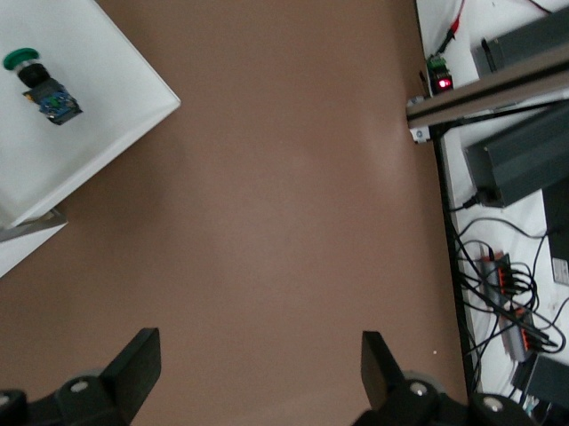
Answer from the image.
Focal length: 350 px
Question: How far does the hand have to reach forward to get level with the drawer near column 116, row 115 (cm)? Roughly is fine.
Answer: 28 centimetres

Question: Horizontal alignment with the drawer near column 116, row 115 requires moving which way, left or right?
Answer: left

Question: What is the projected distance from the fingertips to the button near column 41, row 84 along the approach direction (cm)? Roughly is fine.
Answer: 24 centimetres

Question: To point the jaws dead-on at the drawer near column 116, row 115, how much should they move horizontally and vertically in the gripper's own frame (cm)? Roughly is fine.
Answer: left 20 centimetres and up 15 centimetres

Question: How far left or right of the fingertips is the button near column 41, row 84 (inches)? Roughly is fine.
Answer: left 10 inches

